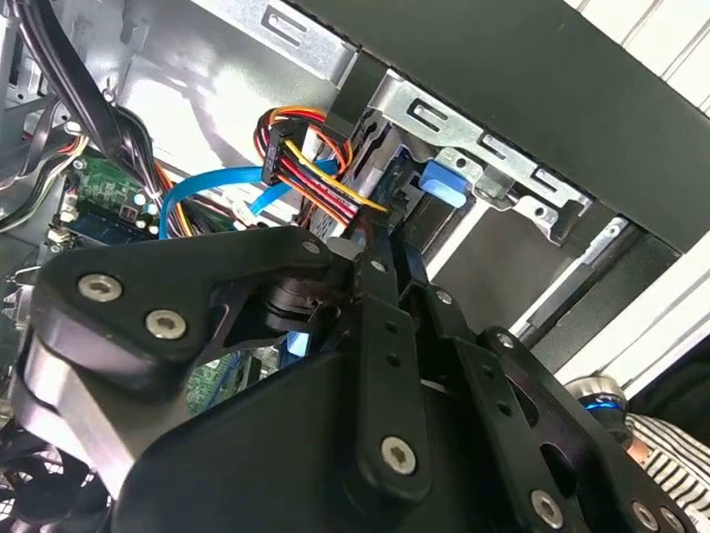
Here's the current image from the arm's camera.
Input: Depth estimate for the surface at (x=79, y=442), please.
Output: 6.8 cm
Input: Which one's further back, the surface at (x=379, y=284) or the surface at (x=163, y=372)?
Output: the surface at (x=379, y=284)
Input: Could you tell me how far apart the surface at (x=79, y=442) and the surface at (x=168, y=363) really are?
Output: 2.0 cm
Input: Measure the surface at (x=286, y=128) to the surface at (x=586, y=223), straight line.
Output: 10.7 cm
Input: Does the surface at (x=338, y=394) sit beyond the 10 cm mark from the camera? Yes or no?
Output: no
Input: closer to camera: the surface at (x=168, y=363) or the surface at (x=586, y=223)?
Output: the surface at (x=168, y=363)
